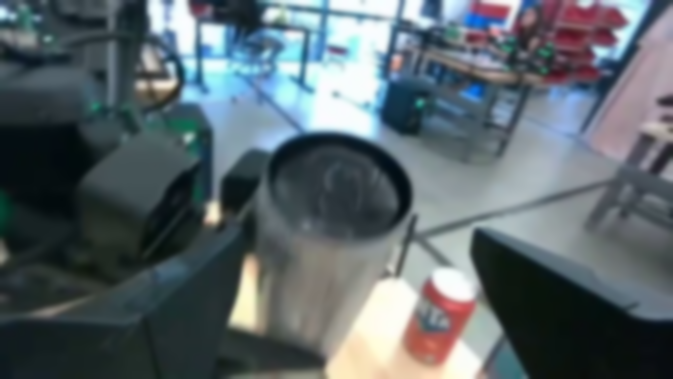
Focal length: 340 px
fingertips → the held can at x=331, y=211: 2.3 cm
